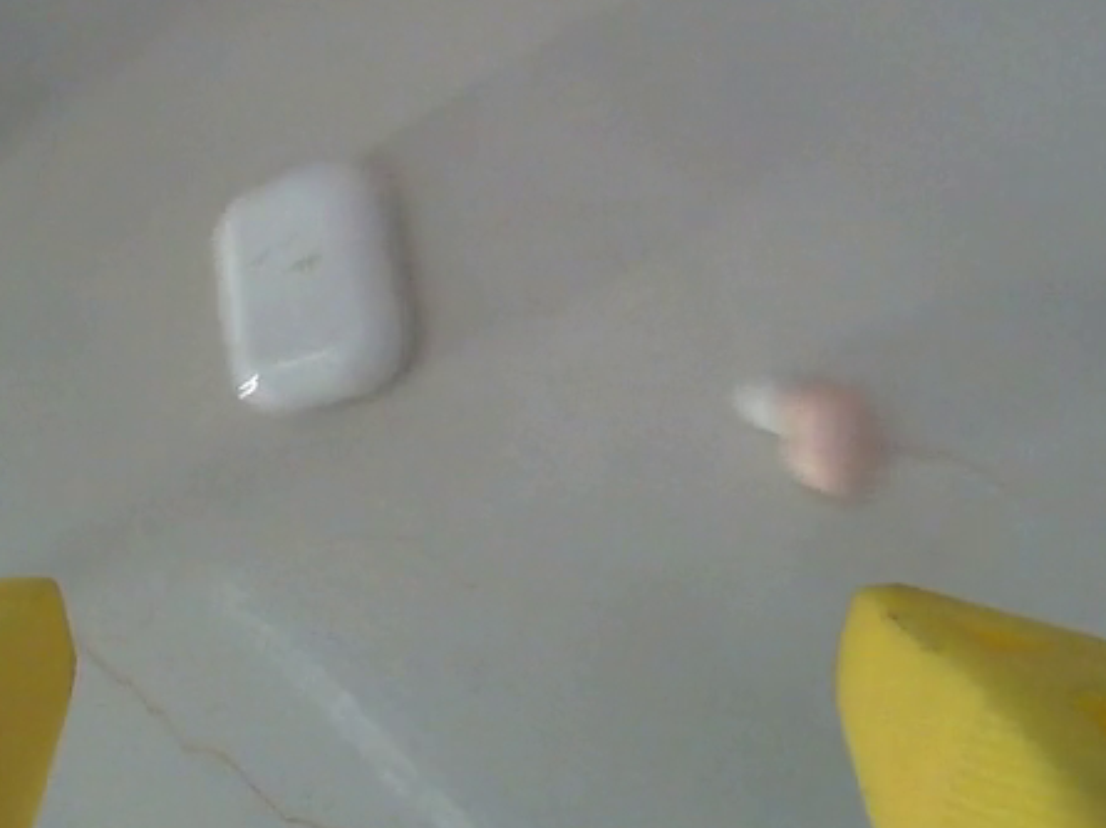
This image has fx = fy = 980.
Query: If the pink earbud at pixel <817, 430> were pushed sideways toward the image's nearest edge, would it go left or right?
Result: right
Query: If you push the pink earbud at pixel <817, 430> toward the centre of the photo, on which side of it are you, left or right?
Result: right
